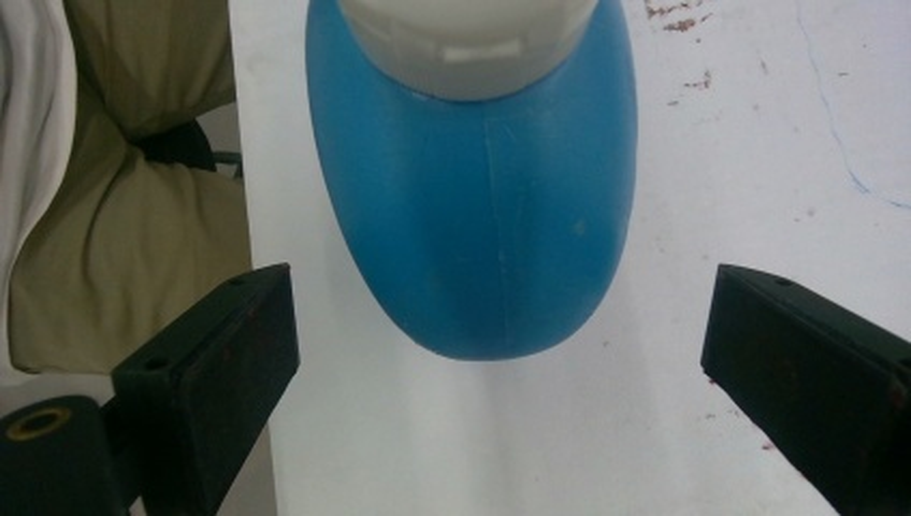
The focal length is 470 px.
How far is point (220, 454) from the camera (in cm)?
6.8
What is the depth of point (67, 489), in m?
0.051
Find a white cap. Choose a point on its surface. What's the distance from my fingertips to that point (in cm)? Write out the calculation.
Where the fingertips would meet: at (492, 284), depth ≈ 11.2 cm
White cap: at (463, 48), depth ≈ 4.6 cm
Ahead = object depth − fingertip depth = 4.6 − 11.2 = -6.6 cm
Right of the fingertips ≈ -0.8 cm
Down from the fingertips ≈ -2.7 cm
Total distance = √(ahead² + right² + down²) = √((-6.6)² + (-0.8)² + (-2.7)²) = 7.2 cm
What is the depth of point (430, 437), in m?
0.218
